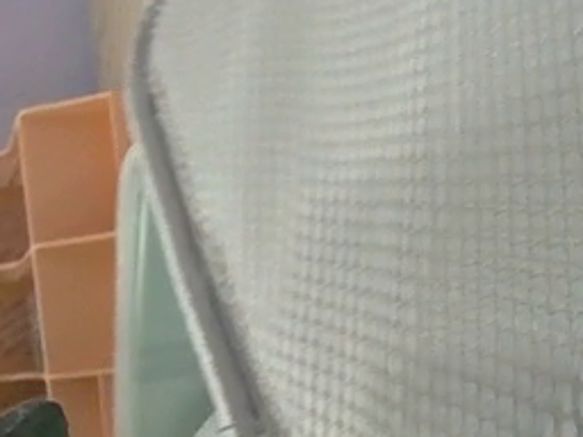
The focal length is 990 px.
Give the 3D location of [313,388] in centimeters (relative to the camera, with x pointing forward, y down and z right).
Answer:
(17.1, 3.0, 0.4)

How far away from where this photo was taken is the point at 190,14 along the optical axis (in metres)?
0.263

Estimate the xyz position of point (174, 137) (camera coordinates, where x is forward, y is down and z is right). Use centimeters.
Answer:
(25.4, -2.0, -2.9)

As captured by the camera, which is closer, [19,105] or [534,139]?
[534,139]

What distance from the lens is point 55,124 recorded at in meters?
0.615

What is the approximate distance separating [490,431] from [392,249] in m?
0.040

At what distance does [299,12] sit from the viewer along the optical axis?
8.32 inches

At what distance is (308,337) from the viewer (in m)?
0.176

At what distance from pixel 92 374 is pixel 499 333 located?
1.616ft

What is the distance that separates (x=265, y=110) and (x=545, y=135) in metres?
0.089

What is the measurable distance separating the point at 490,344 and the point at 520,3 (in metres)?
0.051

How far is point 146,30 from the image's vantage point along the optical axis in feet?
0.932

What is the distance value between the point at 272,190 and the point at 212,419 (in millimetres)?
209

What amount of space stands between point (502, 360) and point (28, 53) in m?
0.831

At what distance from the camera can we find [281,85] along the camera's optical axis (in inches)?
8.31

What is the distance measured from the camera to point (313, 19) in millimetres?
206

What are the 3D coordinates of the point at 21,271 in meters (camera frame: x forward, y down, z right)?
(0.775, 0.043, -0.206)

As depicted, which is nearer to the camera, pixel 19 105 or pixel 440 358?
pixel 440 358

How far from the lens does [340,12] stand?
19.6 centimetres

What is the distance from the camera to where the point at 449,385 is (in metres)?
0.138
